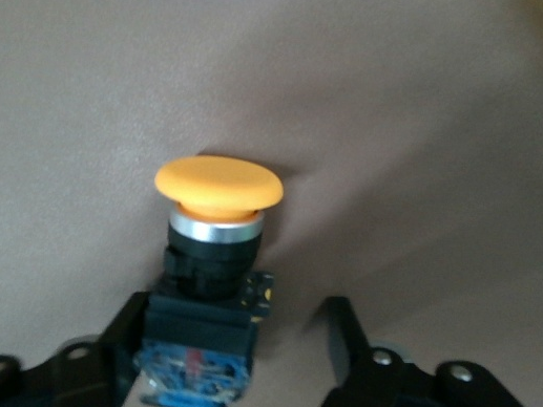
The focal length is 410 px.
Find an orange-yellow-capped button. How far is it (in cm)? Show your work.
Position in the image: (216, 188)
Endpoints: (158, 188), (283, 188)
Span in pixels = 283 − 158 = 125 px
Physical span ≈ 3.7 cm
Depth = focal length × physical span ÷ span in pixels = 410 × 3.7 ÷ 125 = 12.1 cm
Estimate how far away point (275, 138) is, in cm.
14.3
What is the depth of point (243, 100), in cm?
14.1
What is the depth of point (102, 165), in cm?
14.9
